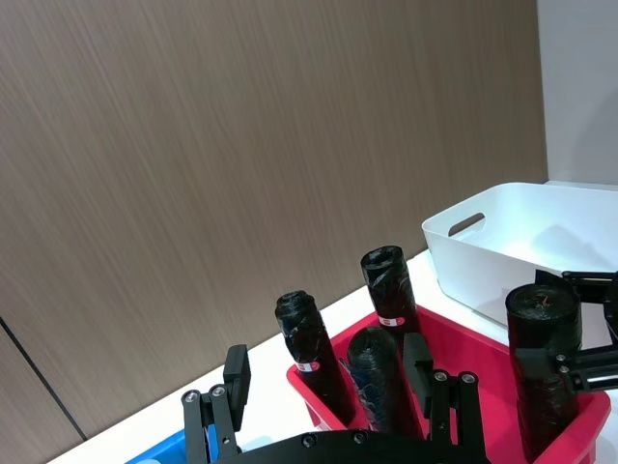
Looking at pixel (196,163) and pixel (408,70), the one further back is pixel (408,70).
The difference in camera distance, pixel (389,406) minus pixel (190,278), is -268 mm.
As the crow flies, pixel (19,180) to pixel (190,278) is 232 mm.
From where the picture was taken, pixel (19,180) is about 426 mm away.
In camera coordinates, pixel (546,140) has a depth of 833 mm.
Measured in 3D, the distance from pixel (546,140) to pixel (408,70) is 410 mm.
